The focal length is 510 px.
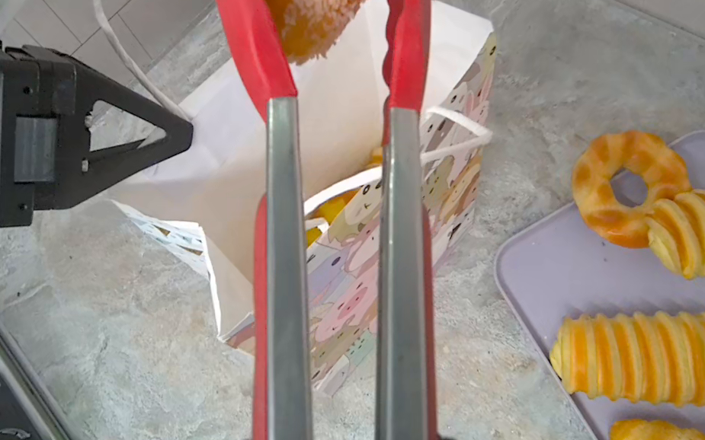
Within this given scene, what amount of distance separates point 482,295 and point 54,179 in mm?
380

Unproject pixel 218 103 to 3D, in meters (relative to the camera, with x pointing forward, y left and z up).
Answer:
(0.302, 0.081, 0.065)

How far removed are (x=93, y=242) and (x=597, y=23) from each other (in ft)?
2.04

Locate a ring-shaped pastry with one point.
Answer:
[620,189]

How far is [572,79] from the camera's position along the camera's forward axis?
559 millimetres

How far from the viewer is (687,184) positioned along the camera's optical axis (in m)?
0.47

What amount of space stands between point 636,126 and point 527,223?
15.4cm

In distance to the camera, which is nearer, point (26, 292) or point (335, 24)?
point (335, 24)

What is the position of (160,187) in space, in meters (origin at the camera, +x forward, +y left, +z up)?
(0.302, 0.114, 0.018)

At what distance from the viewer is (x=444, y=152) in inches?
12.25

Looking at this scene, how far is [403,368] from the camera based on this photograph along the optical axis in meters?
0.09

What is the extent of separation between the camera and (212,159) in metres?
0.32

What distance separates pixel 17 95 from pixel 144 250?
0.39 metres

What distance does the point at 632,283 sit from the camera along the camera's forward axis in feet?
1.55

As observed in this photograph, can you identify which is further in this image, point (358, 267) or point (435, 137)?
point (358, 267)

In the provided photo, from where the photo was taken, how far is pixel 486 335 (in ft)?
1.57

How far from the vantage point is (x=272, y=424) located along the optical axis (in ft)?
0.27

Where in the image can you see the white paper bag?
(338, 128)

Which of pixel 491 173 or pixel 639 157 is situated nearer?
pixel 639 157
